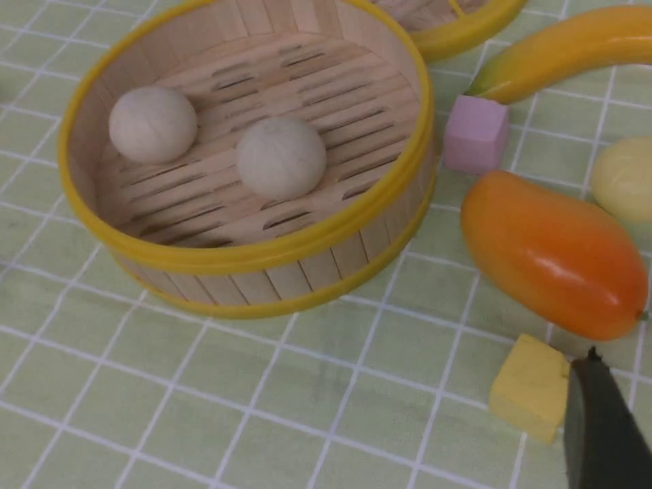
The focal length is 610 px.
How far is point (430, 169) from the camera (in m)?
0.395
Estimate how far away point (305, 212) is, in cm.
37.7
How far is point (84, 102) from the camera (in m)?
0.382
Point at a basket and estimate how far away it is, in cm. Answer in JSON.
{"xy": [238, 255], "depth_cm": 31.9}
